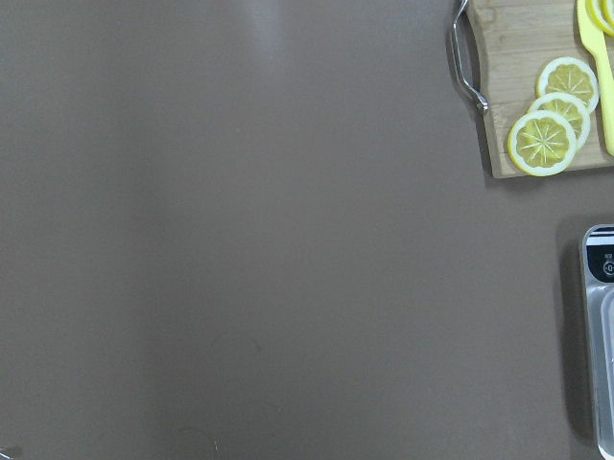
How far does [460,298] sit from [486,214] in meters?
0.080

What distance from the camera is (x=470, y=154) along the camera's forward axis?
0.407 meters

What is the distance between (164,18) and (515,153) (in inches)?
13.10

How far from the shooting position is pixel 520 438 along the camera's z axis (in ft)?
1.275

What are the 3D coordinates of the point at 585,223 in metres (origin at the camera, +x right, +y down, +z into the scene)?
(0.255, -0.008, 0.408)

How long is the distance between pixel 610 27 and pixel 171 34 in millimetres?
393

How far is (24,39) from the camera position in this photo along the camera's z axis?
39.2 centimetres

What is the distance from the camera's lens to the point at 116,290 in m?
0.379

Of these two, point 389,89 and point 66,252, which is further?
point 389,89

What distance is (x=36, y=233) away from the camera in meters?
0.379

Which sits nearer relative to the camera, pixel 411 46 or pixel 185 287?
pixel 185 287

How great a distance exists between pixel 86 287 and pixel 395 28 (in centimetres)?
35.9

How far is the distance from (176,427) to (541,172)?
0.380m

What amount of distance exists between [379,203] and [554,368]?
21.4 cm

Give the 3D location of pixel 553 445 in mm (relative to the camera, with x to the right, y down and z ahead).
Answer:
(216, 187, 390)

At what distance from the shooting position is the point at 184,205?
0.389 meters

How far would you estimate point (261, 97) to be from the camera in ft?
1.313

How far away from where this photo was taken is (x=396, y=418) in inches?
15.12

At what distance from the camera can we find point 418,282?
39.5 centimetres

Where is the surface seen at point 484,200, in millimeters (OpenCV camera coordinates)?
(160, -29, 404)
